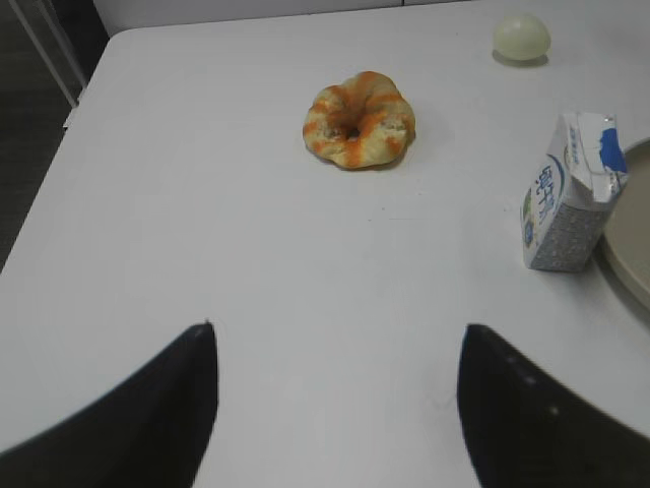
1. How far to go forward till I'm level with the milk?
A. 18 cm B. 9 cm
A. 18 cm
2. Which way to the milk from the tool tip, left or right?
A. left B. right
B. right
